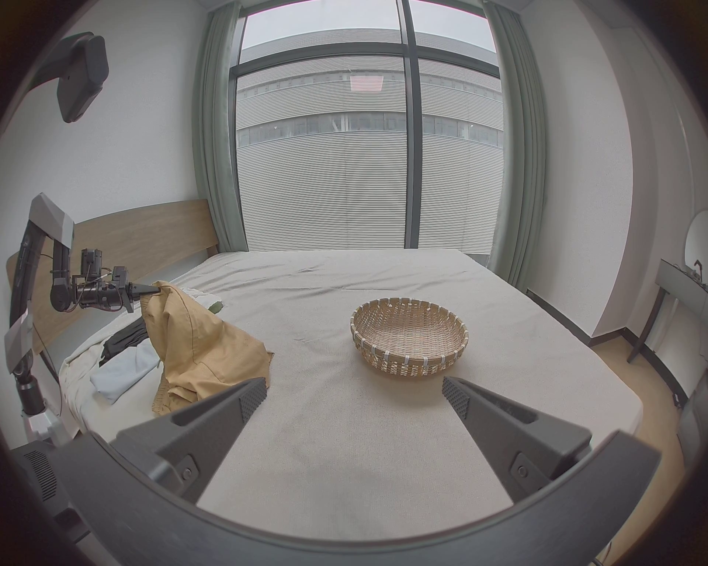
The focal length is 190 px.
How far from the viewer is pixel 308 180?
1339 mm

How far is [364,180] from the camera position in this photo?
1.338 m

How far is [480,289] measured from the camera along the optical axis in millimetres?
745

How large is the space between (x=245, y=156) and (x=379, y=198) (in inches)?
45.37

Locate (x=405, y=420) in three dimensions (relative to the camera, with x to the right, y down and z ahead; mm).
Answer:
(91, 240, 285)

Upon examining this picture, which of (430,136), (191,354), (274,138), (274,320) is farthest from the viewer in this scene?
(274,138)

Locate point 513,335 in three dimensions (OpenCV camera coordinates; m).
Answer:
(0.469, 0.154, 0.451)

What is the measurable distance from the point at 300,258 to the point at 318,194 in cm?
55.3

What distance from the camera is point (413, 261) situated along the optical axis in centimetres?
111.0

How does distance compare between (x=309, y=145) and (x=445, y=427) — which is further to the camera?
(x=309, y=145)

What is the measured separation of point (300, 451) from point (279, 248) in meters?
1.514

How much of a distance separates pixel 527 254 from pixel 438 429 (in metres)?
1.628

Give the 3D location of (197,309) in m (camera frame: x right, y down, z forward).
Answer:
(-0.370, 0.061, 0.375)

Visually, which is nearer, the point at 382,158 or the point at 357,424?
the point at 357,424

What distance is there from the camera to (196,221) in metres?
1.163

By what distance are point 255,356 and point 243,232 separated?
136.0 cm

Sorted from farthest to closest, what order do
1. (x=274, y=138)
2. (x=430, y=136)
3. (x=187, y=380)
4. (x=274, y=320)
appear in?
(x=274, y=138) > (x=430, y=136) > (x=274, y=320) > (x=187, y=380)

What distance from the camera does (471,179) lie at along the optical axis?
117.8 centimetres

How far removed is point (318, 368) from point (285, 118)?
5.593 ft

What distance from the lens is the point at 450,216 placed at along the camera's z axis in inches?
51.27

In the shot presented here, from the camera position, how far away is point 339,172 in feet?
4.323

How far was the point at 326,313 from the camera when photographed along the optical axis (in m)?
0.625

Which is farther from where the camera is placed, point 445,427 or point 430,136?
point 430,136
